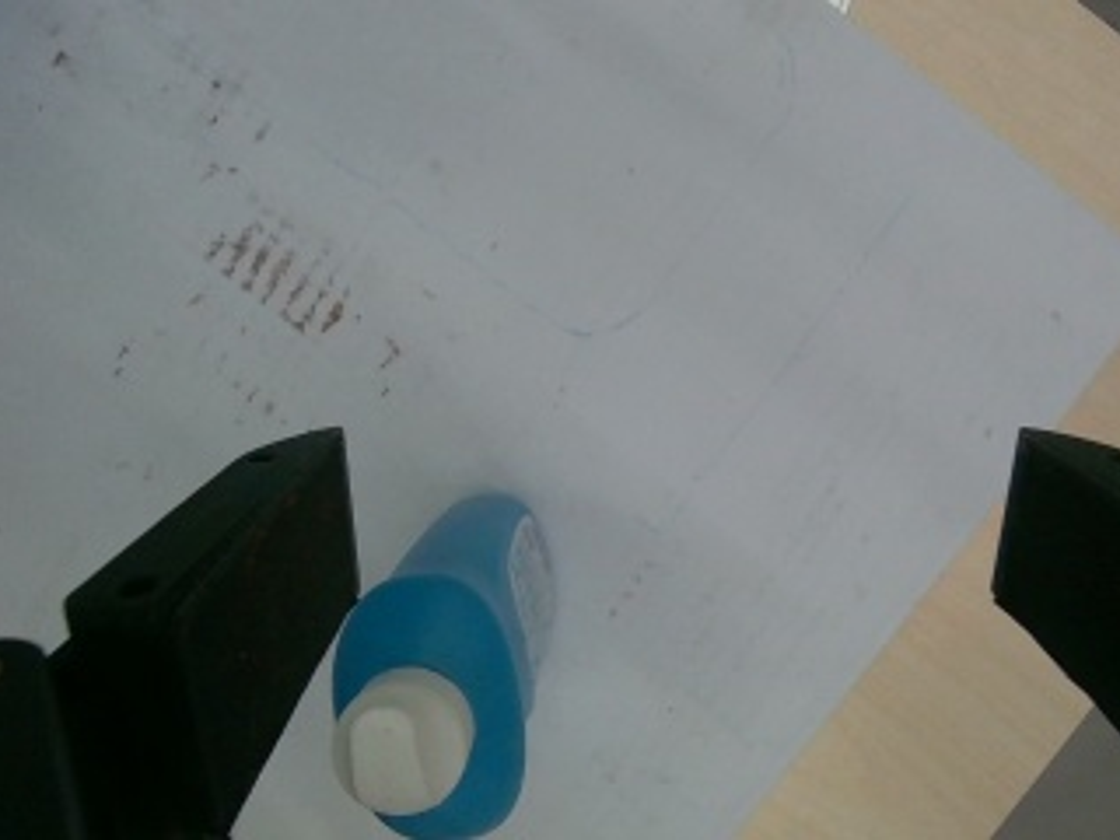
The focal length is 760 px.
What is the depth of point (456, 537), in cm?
27.7
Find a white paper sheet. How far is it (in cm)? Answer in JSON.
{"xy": [614, 246], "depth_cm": 36.9}
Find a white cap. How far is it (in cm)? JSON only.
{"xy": [407, 726], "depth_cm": 17.6}
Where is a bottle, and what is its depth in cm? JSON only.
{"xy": [442, 638], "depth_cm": 20.3}
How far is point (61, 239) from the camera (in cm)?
36.8
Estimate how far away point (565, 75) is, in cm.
36.6
